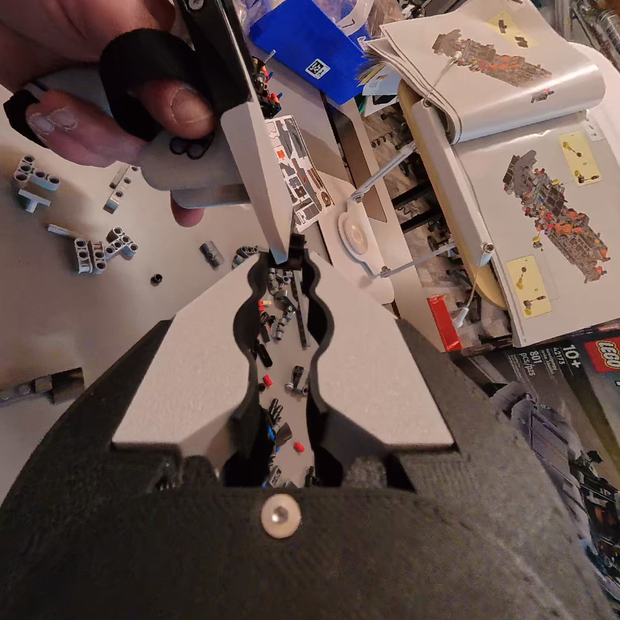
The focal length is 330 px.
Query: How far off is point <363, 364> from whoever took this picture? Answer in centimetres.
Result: 8.2 centimetres.
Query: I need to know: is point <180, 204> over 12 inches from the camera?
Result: No.
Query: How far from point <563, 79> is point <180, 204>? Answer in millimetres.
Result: 481 millimetres.
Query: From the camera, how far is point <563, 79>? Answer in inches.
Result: 15.6 inches.
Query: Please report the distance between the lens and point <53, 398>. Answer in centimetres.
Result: 17.9 centimetres.
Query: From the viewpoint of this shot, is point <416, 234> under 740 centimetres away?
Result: Yes.
